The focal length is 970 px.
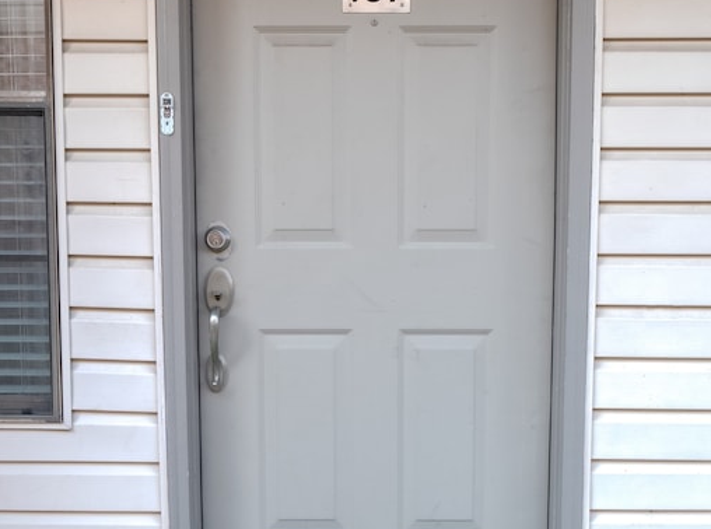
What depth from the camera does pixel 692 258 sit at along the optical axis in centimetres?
238

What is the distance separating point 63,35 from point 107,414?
3.08ft

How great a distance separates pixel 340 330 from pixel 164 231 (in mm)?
511

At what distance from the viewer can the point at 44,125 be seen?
2.41 metres

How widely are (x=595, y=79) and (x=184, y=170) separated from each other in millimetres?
1016

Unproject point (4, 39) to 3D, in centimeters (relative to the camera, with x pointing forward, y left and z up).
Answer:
(241, 85, 55)

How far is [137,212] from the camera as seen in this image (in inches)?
94.9

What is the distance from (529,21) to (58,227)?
4.17 feet

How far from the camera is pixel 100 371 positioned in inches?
96.8

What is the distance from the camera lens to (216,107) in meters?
2.46

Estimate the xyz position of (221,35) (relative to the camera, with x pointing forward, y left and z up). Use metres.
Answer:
(2.44, 0.33, 0.57)

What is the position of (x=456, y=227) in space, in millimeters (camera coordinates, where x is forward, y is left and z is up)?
(2481, -259, 94)

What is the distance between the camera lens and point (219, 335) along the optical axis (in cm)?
251

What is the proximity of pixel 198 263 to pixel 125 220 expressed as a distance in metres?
0.21

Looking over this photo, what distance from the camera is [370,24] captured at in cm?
243

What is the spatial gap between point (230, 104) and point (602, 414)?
122 cm

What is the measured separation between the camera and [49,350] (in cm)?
248

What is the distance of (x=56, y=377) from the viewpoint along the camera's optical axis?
8.09ft
